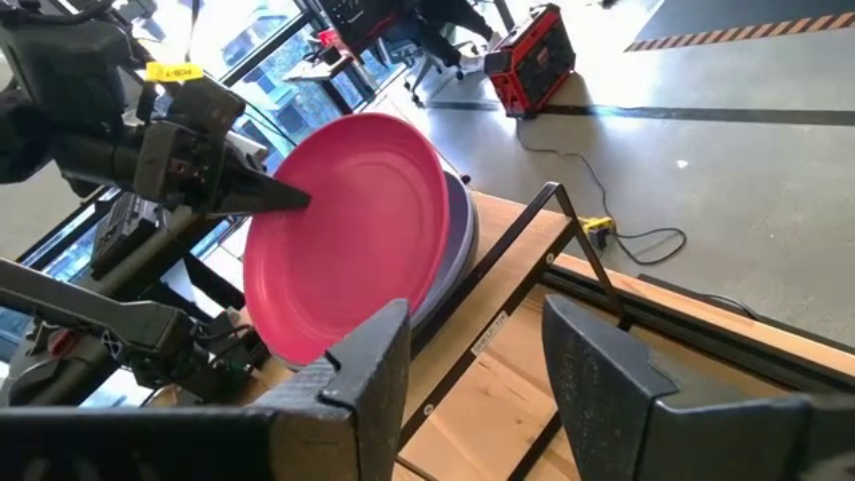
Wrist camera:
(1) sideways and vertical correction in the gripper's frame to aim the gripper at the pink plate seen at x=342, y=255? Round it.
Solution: You'd move 3 in left and 3 in down.
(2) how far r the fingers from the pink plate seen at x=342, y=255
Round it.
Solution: Close to 11 in.
